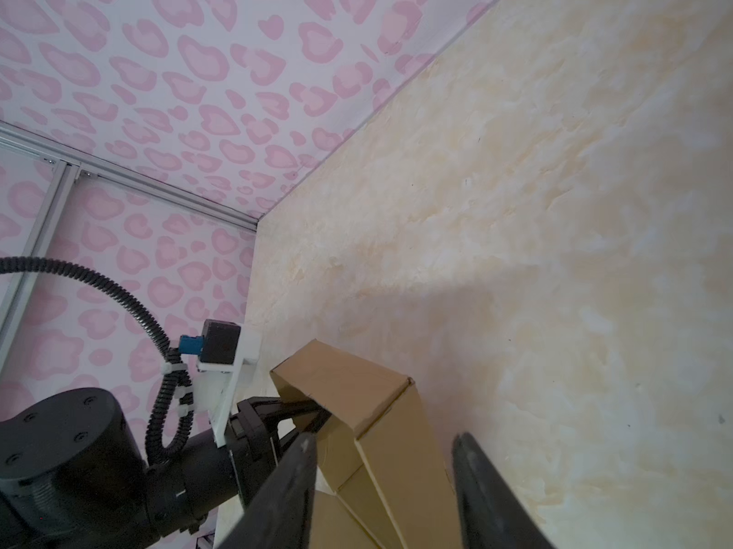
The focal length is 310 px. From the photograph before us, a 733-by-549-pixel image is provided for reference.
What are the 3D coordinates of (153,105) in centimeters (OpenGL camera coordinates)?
(-39.1, 29.2, -59.0)

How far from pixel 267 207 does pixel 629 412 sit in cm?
85.6

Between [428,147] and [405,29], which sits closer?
[428,147]

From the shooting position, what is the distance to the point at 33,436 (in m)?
0.183

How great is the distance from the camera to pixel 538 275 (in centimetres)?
26.5

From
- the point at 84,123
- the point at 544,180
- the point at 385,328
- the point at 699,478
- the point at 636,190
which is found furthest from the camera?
the point at 84,123

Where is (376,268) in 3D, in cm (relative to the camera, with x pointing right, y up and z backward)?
(1.5, 0.8, -44.1)

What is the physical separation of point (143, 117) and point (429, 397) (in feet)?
2.301

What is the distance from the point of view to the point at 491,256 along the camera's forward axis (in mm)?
305

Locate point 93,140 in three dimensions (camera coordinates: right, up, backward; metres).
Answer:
(-0.564, 0.262, -0.670)

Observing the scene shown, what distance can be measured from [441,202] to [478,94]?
5.08 inches

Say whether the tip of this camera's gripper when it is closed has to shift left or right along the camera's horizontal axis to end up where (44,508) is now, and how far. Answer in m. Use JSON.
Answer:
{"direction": "left", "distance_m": 0.177}

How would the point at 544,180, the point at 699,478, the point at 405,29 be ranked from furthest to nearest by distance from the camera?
1. the point at 405,29
2. the point at 544,180
3. the point at 699,478

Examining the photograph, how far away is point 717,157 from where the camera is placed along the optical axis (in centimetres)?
19.4

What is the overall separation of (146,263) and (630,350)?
0.899 metres

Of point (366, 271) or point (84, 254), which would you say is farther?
point (84, 254)

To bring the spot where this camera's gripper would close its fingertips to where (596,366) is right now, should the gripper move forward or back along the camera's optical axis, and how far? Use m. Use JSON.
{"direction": "forward", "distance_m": 0.125}

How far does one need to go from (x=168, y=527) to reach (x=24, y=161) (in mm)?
799

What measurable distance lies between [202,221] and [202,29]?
19.27 inches

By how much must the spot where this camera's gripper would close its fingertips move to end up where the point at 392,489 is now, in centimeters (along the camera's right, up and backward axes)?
(1.2, -7.1, -9.1)

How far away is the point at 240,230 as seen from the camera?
927 millimetres

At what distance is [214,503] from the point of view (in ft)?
0.809

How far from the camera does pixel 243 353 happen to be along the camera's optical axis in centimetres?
26.6

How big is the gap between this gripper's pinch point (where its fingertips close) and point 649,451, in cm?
20.9

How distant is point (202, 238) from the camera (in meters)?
0.853

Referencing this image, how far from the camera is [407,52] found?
0.474 meters

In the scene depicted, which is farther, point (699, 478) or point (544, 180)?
point (544, 180)
